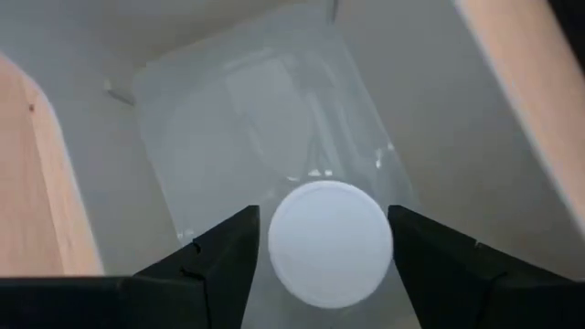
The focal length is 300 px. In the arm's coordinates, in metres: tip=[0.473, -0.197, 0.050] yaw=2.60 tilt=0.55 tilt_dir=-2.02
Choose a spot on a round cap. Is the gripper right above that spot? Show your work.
Round cap: at (273, 247)
Spot straight below the gripper: (322, 215)
Gap right in the picture ≈ -0.015 m
Gap up in the picture ≈ -0.010 m
Picture right, in the arm's axes = (cos(yaw), sin(yaw)) = (cos(2.60), sin(2.60)) = (-0.857, 0.516)
Picture up, in the arm's axes = (-sin(yaw), cos(yaw)) = (-0.516, -0.857)
Move = gap right · picture right + gap up · picture up = -0.015 · (-0.857, 0.516) + (-0.010) · (-0.516, -0.857) = (0.018, 0.001) m
New position = tip + move = (0.473, -0.197) + (0.018, 0.001) = (0.491, -0.196) m
Length of the move = √(0.018² + 0.001²) = 0.018 m
Lined up (within 0.02 m)? 0.018 < 0.02, so yes
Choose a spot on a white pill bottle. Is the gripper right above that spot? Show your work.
White pill bottle: at (331, 242)
Spot straight below the gripper: (322, 215)
Gap right in the picture ≈ 0.002 m
Gap up in the picture ≈ -0.008 m
Picture right, in the arm's axes = (cos(yaw), sin(yaw)) = (cos(2.60), sin(2.60)) = (-0.857, 0.516)
Picture up, in the arm's axes = (-sin(yaw), cos(yaw)) = (-0.516, -0.857)
Move = gap right · picture right + gap up · picture up = 0.002 · (-0.857, 0.516) + (-0.008) · (-0.516, -0.857) = (0.002, 0.008) m
New position = tip + move = (0.473, -0.197) + (0.002, 0.008) = (0.475, -0.189) m
Length of the move = √(0.002² + 0.008²) = 0.008 m
Lined up (within 0.02 m)? 0.008 < 0.02, so yes
